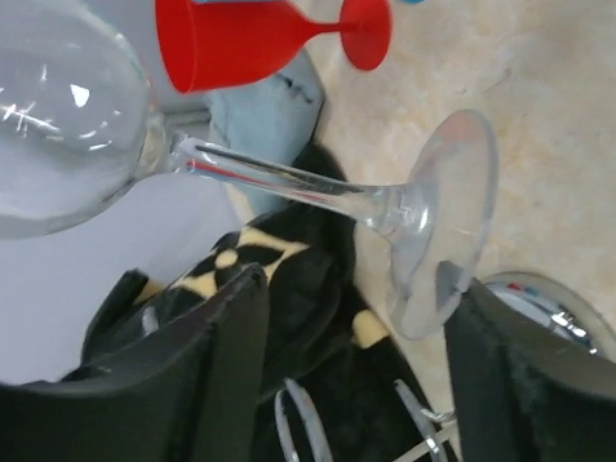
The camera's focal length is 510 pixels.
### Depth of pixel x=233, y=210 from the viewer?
I'd estimate 83 cm.

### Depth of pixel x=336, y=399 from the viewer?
I'd estimate 46 cm.

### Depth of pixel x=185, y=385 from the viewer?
I'd estimate 8 cm.

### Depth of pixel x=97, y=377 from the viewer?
I'd estimate 7 cm.

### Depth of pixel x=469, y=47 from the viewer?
I'd estimate 33 cm.

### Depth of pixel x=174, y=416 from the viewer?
I'd estimate 8 cm.

